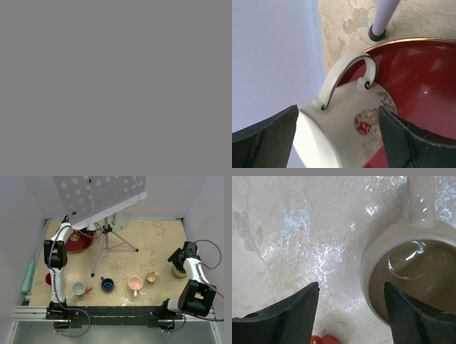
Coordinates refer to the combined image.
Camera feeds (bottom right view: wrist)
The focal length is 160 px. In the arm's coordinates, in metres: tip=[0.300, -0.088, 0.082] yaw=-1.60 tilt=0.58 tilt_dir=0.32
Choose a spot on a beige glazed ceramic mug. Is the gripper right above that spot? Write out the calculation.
Beige glazed ceramic mug: at (428, 282)
Going straight down, the gripper lands at: (362, 271)
Offset right in the picture ≈ 0.077 m
Offset up in the picture ≈ 0.001 m
Picture right, in the arm's axes = (cos(yaw), sin(yaw)) = (cos(-1.60), sin(-1.60)) = (-0.029, -1.000)
Picture up, in the arm's axes = (-sin(yaw), cos(yaw)) = (1.000, -0.029)
Move = offset right × picture right + offset up × picture up = 0.077 × (-0.029, -1.000) + 0.001 × (1.000, -0.029) = (-0.001, -0.077) m
Target = tip + move = (0.300, -0.088) + (-0.001, -0.077) = (0.299, -0.165) m
Length of the move = √((-0.001)² + (-0.077)²) = 0.077 m
Lined up (within 0.02 m)? 0.077 ≥ 0.02, so no
